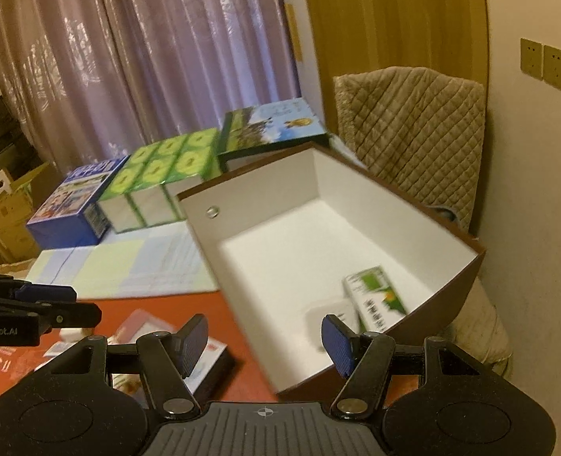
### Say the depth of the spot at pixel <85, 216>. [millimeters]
approx. 533 millimeters

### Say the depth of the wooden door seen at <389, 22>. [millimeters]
approx. 548 millimeters

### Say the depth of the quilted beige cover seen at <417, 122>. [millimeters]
approx. 644 millimeters

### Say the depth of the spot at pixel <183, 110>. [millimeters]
approx. 1453 millimeters

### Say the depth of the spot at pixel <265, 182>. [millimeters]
approx. 485 millimeters

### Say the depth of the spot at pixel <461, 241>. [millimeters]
approx. 273 millimeters

